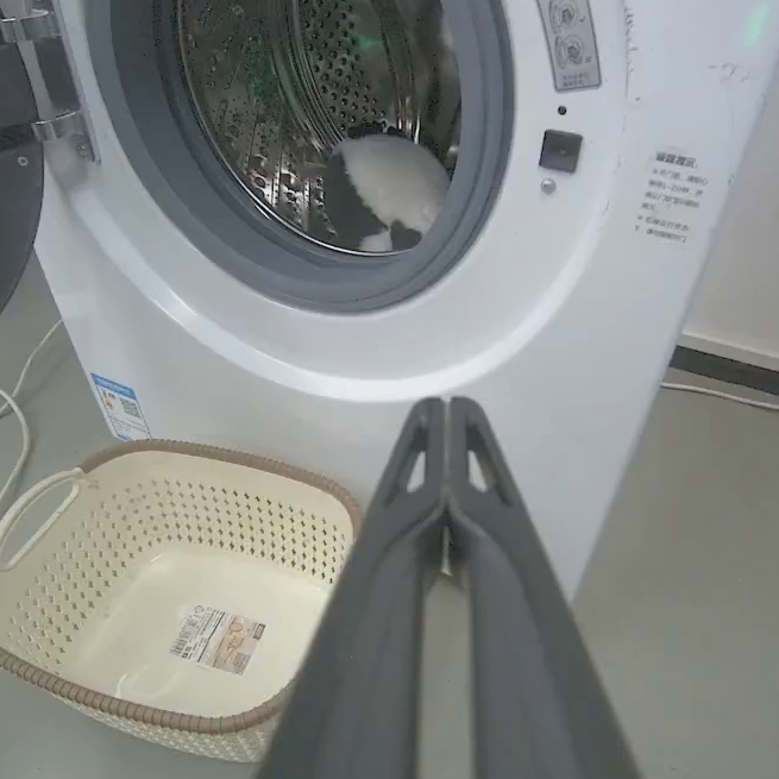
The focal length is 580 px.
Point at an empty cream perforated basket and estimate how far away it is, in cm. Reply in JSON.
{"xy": [151, 589], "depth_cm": 62.3}
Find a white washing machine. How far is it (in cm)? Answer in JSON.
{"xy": [532, 314], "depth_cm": 40.8}
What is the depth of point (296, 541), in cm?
61.5
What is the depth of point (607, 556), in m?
0.688
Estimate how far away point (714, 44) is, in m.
0.268
